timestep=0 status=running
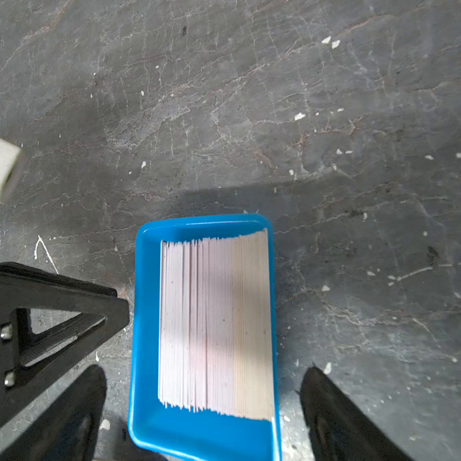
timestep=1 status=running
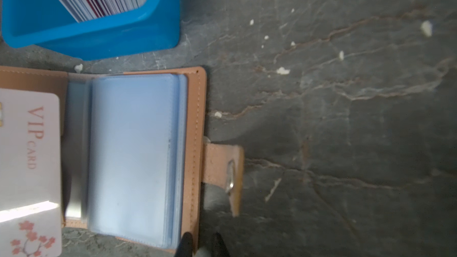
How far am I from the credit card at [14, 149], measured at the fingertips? From the end effector fingertips to the credit card at [14, 149] it is 11.2 centimetres.
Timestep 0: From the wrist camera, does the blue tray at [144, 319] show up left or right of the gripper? With respect to the fingers, the blue tray at [144, 319] is located on the left.
